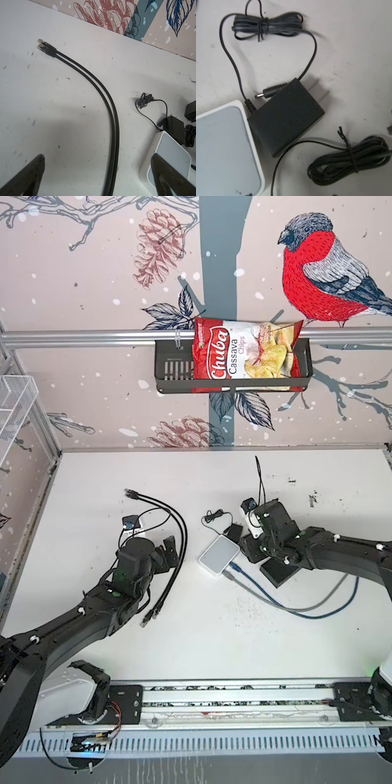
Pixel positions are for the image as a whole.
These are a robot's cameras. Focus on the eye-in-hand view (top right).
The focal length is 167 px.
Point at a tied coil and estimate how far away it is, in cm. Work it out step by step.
Pixel: (350, 163)
Opposite edges: (309, 165), (382, 138)
Span in pixels = √((382 − 309)² + (165 − 138)²) = 78 px
Actual span ≈ 5.9 cm
Distance from the camera = focal length × actual span / span in pixels = 167 × 5.9 / 78 = 12.6 cm
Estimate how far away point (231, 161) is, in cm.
12.1
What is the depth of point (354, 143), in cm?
13.8
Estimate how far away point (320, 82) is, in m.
0.151
